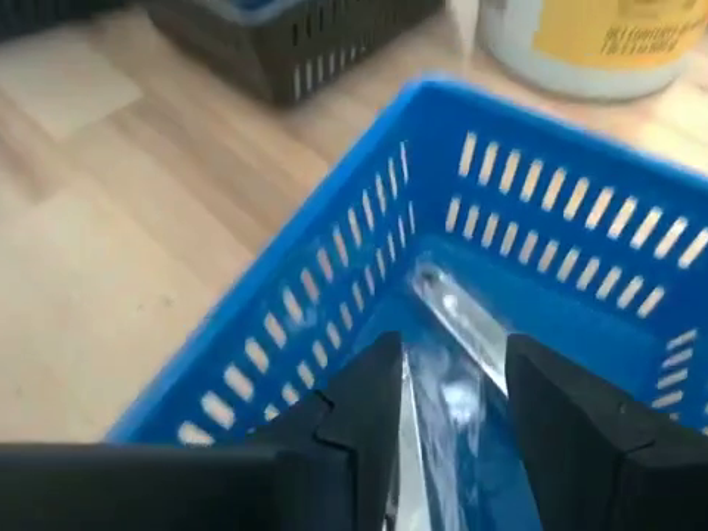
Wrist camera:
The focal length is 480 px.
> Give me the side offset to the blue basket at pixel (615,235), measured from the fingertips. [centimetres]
4.9 right
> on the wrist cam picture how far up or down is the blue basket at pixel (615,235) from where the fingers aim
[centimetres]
1.5 up
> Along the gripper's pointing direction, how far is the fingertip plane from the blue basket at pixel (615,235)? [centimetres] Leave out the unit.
4.2
